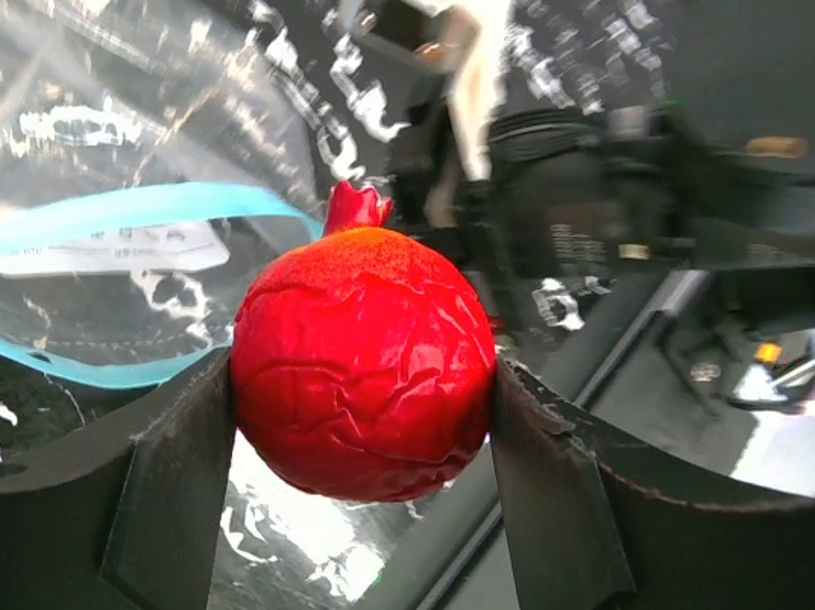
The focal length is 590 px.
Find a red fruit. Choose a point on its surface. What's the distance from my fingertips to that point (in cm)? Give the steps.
Where the fingertips would meet: at (364, 367), depth: about 14.9 cm
Red fruit: at (365, 345), depth: about 11.7 cm
Ahead = object depth - fingertip depth = 11.7 - 14.9 = -3.2 cm
Right of the fingertips: about 0.0 cm
Down from the fingertips: about -0.9 cm
Distance = sqrt(ahead^2 + right^2 + down^2) = sqrt((-3.2)^2 + 0.0^2 + (-0.9)^2) = 3.3 cm
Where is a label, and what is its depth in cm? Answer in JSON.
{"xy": [185, 246], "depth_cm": 30.4}
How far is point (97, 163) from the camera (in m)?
0.296
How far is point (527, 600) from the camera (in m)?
0.105
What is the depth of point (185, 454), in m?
0.110
